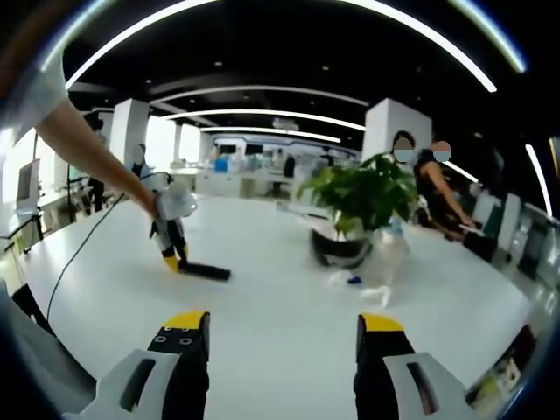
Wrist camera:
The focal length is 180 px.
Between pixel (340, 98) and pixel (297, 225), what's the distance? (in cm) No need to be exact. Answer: Just about 381 cm.
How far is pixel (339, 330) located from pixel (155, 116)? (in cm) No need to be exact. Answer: They're about 581 cm apart.
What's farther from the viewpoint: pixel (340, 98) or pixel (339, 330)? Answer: I'd go with pixel (340, 98).
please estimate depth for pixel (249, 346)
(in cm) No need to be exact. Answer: It's roughly 23 cm from the lens.
